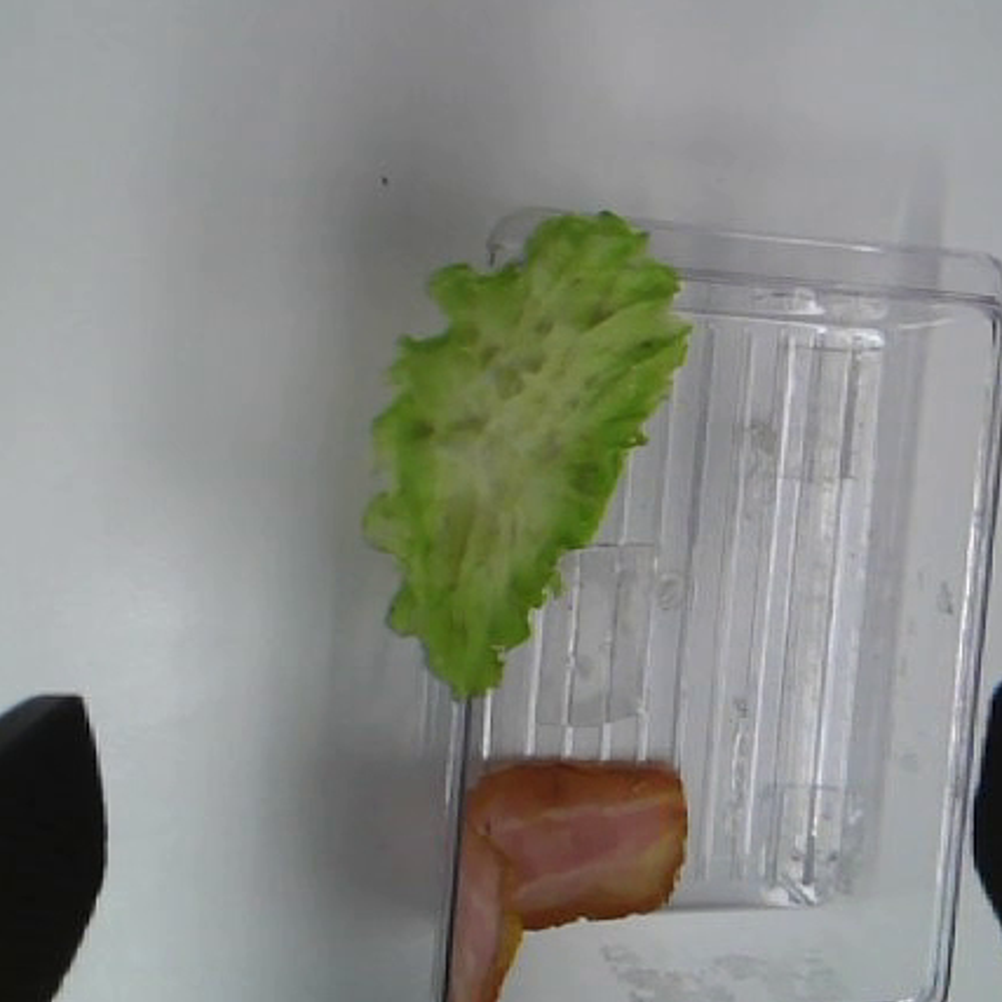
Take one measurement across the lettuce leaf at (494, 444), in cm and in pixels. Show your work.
True span ≈ 9.9 cm
Edge pixels: (398, 632), (614, 215)
Span in pixels = √((614 - 398)² + (632 - 215)²) = 470 px
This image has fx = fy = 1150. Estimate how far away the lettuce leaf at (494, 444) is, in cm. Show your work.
Depth = focal length · true span / span in pixels = 1150 · 9.9 / 470 = 24.2 cm
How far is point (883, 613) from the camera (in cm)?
34.4
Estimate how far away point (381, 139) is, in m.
0.299
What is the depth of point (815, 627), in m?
0.339
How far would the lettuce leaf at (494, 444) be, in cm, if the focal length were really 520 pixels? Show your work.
Depth = focal length · true span / span in pixels = 520 · 9.9 / 470 = 11.0 cm
